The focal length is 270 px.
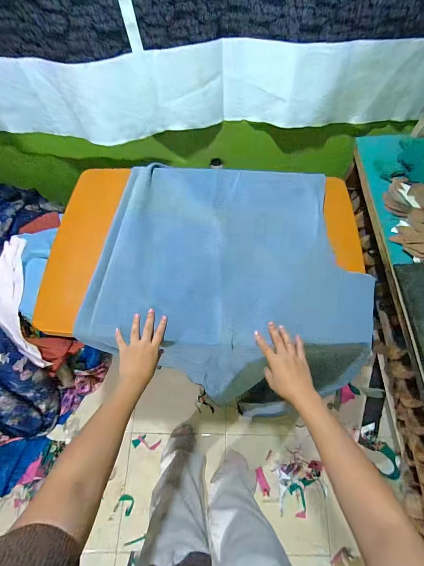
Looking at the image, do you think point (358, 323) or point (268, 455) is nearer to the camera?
point (358, 323)

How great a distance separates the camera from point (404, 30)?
0.703 metres

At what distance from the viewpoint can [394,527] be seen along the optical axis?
26.8cm

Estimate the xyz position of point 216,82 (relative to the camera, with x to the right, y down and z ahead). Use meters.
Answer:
(0.017, -0.608, 0.850)

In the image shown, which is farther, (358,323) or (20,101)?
(20,101)

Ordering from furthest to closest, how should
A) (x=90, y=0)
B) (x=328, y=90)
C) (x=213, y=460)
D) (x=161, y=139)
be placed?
(x=161, y=139) → (x=213, y=460) → (x=328, y=90) → (x=90, y=0)

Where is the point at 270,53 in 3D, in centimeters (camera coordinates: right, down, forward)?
(17.2, -64.8, 78.8)

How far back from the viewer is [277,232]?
2.081ft

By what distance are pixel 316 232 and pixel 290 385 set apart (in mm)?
363

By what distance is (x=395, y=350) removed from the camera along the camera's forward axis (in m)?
0.824

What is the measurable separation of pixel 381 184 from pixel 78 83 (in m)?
0.962

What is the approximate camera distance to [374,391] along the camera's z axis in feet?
3.557

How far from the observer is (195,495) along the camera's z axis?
2.583 feet

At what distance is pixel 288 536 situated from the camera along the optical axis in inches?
36.17

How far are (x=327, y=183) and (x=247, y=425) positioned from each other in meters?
0.962

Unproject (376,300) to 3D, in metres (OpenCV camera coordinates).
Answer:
(0.591, 0.065, 0.913)

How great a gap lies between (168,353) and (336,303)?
0.807m

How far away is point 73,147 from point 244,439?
137.5 centimetres

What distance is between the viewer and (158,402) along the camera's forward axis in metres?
1.140

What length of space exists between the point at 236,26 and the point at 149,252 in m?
0.634

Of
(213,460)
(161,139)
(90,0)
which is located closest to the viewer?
(90,0)

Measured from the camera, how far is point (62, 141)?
3.665 feet

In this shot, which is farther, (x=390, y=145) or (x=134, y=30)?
(x=390, y=145)
